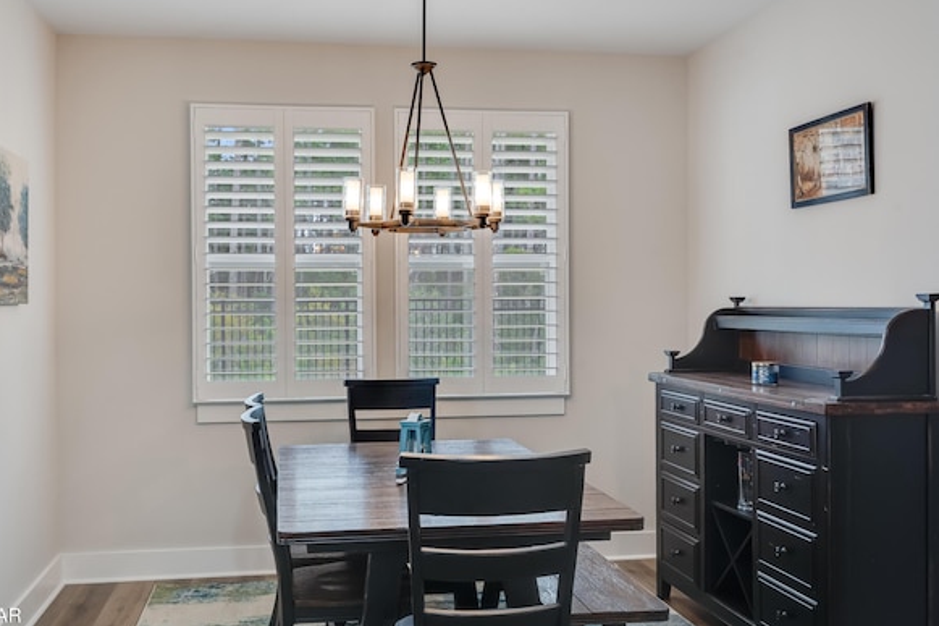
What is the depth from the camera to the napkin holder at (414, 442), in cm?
304.7
